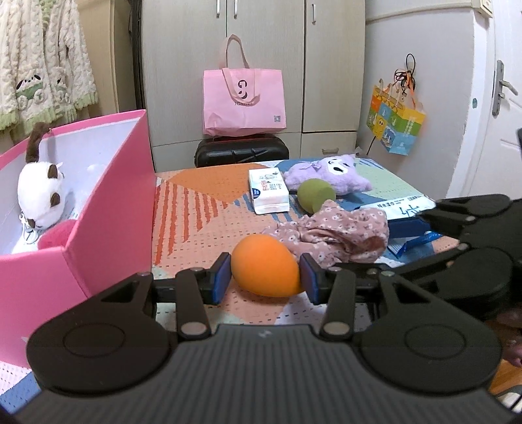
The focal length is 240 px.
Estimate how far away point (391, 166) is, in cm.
99.8
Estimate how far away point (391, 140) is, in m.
0.823
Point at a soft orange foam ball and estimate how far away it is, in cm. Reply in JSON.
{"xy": [265, 268], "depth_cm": 13.8}
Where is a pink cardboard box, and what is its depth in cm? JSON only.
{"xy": [107, 168], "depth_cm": 11.3}
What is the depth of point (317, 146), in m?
1.199
